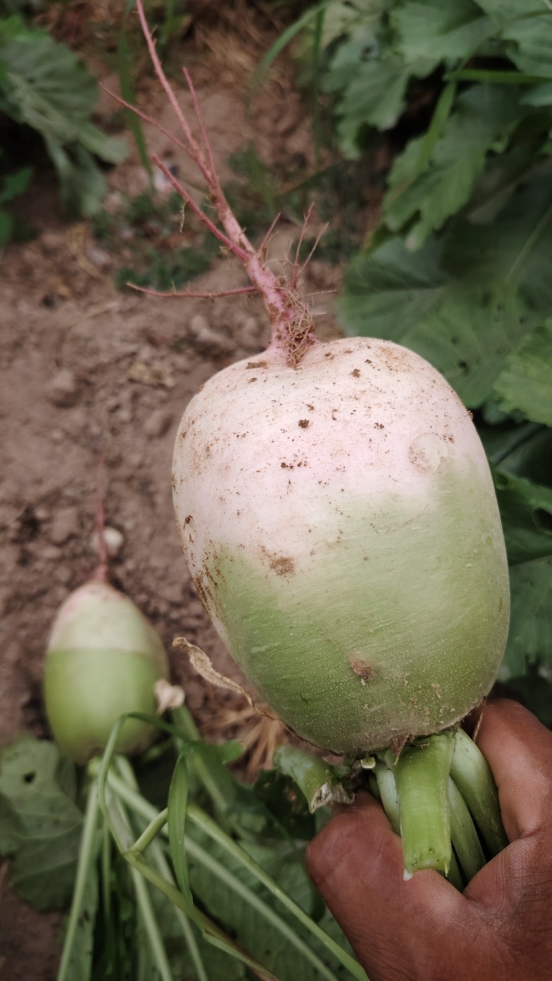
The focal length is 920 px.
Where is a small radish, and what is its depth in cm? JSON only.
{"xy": [101, 668], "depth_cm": 39.4}
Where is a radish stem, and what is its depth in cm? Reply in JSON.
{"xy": [424, 801], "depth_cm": 26.5}
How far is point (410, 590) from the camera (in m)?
0.264
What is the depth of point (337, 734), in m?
0.279
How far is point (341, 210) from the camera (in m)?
0.494
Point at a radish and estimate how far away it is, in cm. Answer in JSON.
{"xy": [344, 541], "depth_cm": 26.3}
